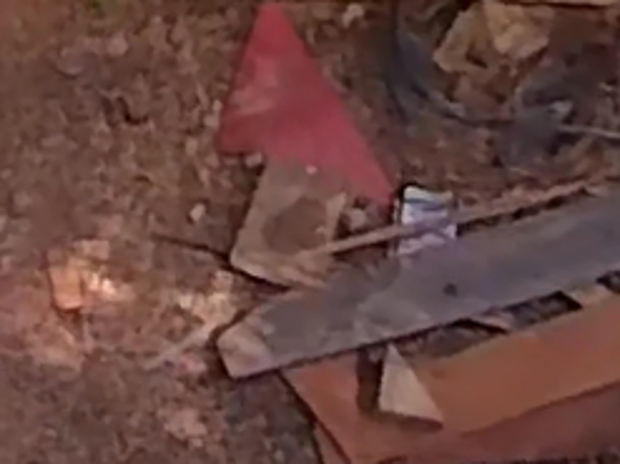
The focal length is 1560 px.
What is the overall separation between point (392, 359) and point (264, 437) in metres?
0.157

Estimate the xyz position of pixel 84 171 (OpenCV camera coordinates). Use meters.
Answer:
(-0.252, -0.067, 1.725)

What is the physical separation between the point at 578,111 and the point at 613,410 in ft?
1.146

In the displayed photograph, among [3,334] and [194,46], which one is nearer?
[3,334]

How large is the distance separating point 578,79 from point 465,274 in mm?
307

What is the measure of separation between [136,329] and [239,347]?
11.2 centimetres

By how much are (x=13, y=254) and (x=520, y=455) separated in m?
0.578

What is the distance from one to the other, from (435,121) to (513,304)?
243mm

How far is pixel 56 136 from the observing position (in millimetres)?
1738

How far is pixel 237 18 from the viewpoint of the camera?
180.7 centimetres

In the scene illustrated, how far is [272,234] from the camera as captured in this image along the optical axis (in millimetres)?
1691

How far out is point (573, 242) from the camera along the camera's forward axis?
1.733 m

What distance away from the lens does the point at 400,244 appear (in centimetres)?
170.8

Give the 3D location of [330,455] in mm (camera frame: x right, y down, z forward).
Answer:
(20, 233, 1634)

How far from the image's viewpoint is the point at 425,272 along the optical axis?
168.7 cm

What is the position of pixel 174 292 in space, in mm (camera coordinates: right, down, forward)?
(-145, 65, 1667)

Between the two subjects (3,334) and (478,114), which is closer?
(3,334)

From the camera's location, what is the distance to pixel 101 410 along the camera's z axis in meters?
1.603

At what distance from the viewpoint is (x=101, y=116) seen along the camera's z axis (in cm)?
175.4

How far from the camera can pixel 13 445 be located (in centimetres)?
158.1
